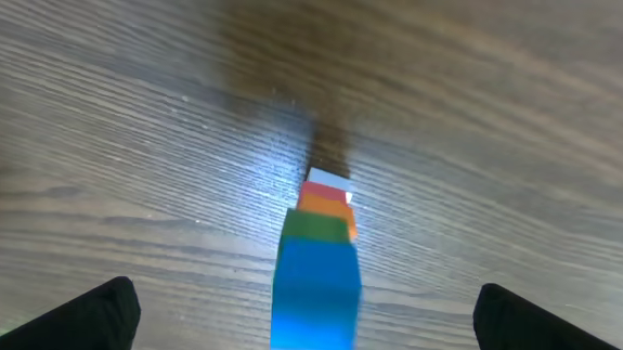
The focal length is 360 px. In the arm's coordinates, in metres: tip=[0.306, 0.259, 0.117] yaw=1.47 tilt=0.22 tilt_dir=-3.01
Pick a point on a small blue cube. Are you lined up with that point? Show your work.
Small blue cube: at (316, 286)
Spot straight below the gripper: (308, 265)
Offset right in the picture ≈ 0.003 m
Offset up in the picture ≈ -0.004 m
Picture right, in the arm's axes = (cos(yaw), sin(yaw)) = (cos(1.47), sin(1.47)) = (0.101, 0.995)
Picture up, in the arm's axes = (-sin(yaw), cos(yaw)) = (-0.995, 0.101)
Move = offset right × picture right + offset up × picture up = 0.003 × (0.101, 0.995) + (-0.004) × (-0.995, 0.101) = (0.004, 0.003) m
New position = tip + move = (0.306, 0.259) + (0.004, 0.003) = (0.310, 0.262) m
Distance to move = √(0.004² + 0.003²) = 0.005 m
Lined up (within 0.02 m)? 0.005 < 0.02, so yes
